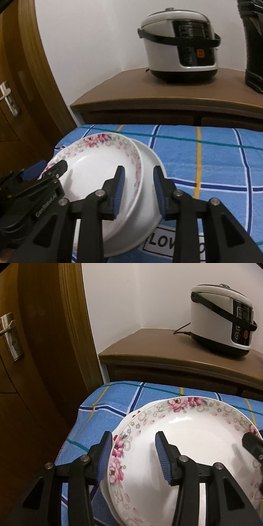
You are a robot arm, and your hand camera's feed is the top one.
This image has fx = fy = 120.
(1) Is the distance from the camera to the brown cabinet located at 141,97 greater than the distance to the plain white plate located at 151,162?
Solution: Yes
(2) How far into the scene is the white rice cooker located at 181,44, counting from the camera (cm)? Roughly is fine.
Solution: ~20 cm
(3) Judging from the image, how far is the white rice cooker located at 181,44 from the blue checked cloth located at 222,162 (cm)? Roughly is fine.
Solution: ~24 cm
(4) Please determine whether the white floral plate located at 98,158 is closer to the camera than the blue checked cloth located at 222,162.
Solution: No
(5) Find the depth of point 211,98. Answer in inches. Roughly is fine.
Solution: ~8 in
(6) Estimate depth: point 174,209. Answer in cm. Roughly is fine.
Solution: ~6 cm
